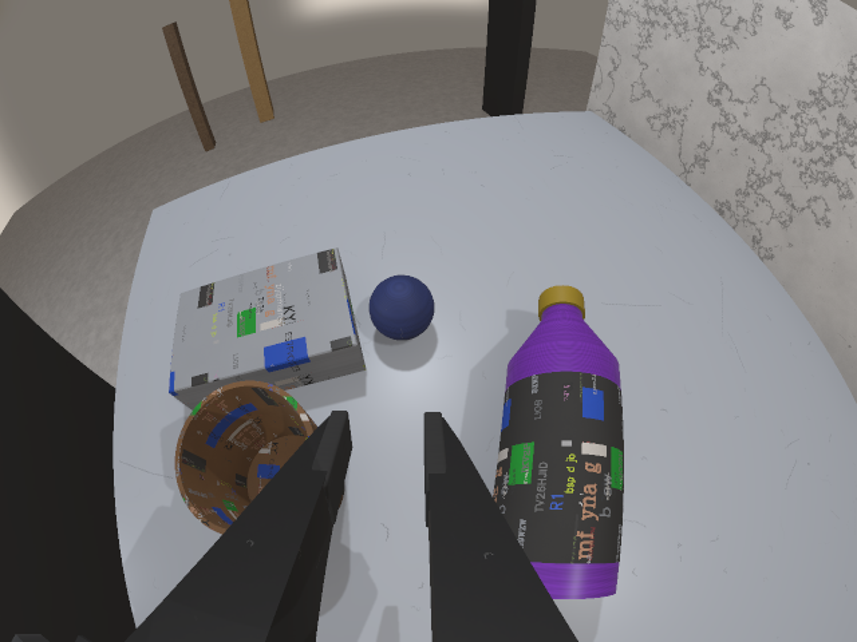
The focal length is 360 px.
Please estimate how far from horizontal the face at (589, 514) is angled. 8 degrees
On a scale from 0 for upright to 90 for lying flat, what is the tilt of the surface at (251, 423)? 3 degrees
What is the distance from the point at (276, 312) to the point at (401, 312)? 8.2 centimeters
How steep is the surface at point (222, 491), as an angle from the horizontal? 87 degrees
